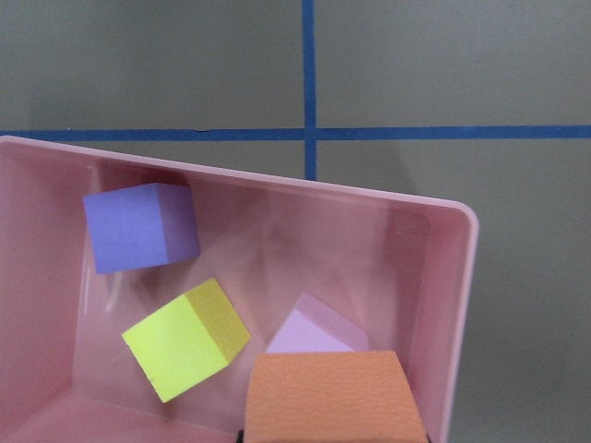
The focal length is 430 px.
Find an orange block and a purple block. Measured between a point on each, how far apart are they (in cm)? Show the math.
Orange block: pixel (310, 397), depth: about 14.1 cm
Purple block: pixel (142, 226), depth: about 32.4 cm
Gap across the image: about 13.3 cm
Depth gap = 32.4 - 14.1 = 18.3 cm
Straight-line distance = sqrt(gap across the image^2 + depth gap^2) = sqrt(13.3^2 + 18.3^2) = 22.6 cm
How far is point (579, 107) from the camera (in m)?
0.325
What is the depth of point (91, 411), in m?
0.389
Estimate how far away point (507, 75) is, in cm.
33.3
